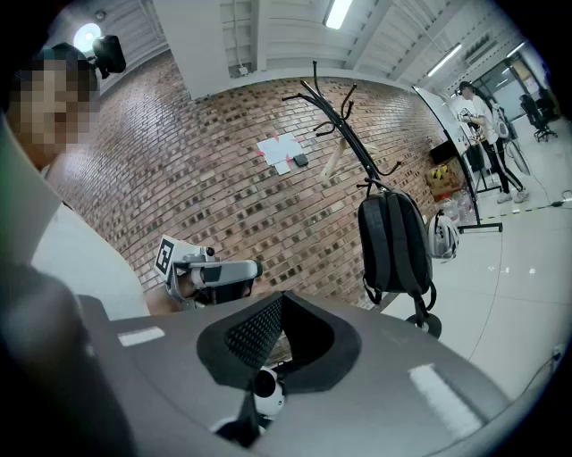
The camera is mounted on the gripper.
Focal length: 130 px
Locate the coat rack and estimate the distance from the camera (metres).
<344, 126>, 0.538 m
